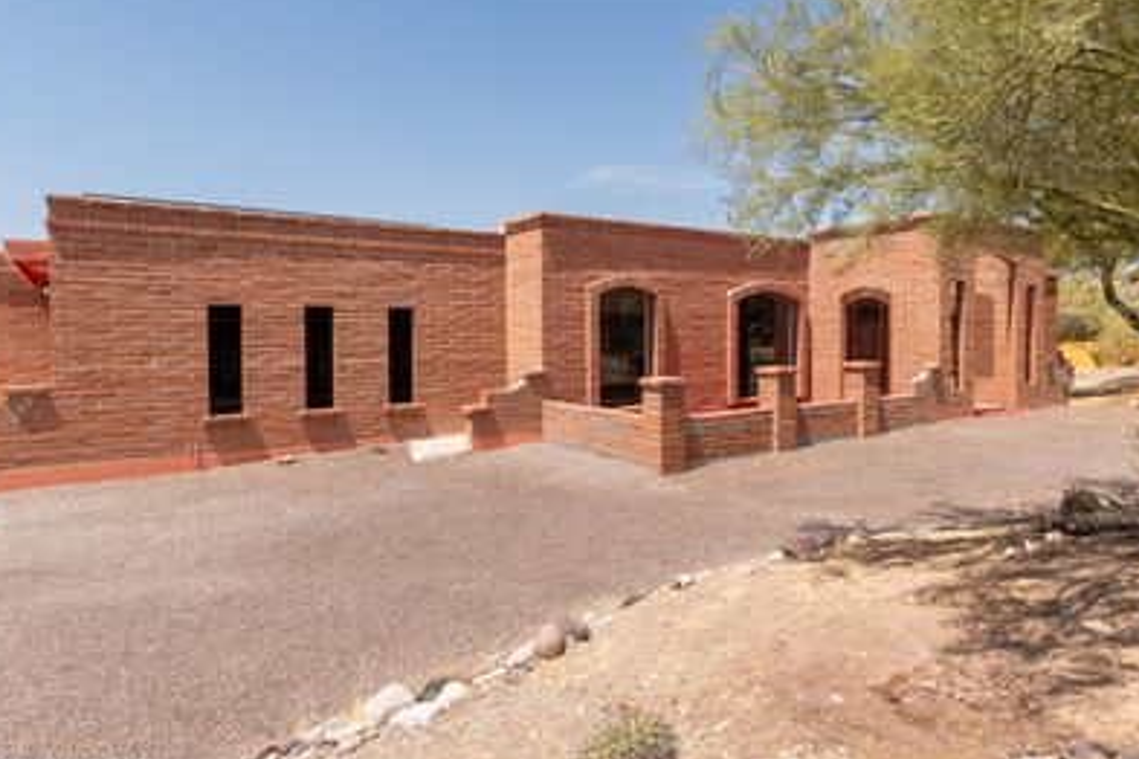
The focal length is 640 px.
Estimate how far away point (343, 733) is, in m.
3.612
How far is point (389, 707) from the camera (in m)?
3.854
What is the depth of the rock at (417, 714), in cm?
368.2
